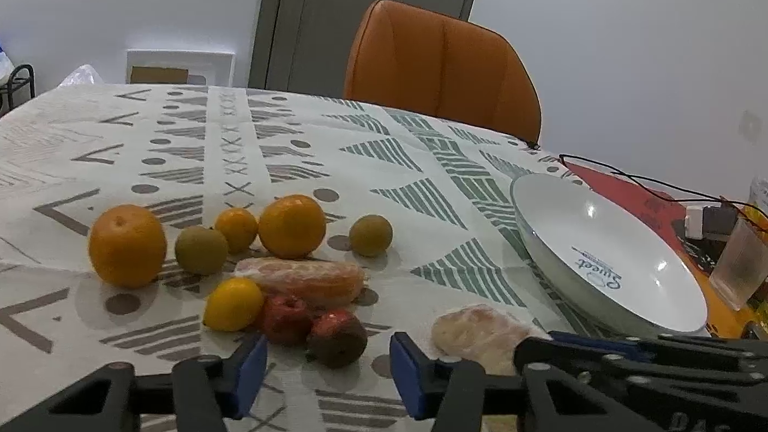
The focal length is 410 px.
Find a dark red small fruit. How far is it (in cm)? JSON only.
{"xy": [337, 337], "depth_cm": 16.7}
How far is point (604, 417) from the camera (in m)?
0.061
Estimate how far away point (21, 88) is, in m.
1.260
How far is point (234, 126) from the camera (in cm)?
36.4
